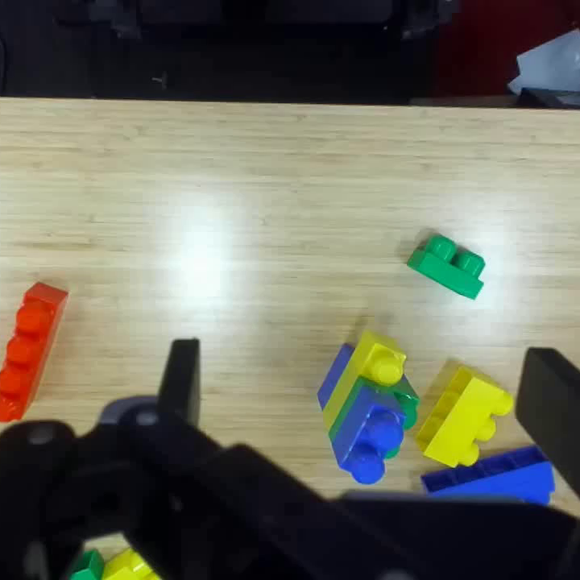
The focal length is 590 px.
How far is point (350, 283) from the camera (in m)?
0.57
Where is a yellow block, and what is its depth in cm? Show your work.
Location: (468, 414)
Edge pixels: (438, 460), (490, 380)
Span in the image = √((490 - 438)² + (460 - 380)²) = 95 px
True span ≈ 9.6 cm
Depth = focal length · true span / span in the image = 590 · 9.6 / 95 = 59.6 cm
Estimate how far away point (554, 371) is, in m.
0.14
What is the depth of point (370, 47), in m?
1.52
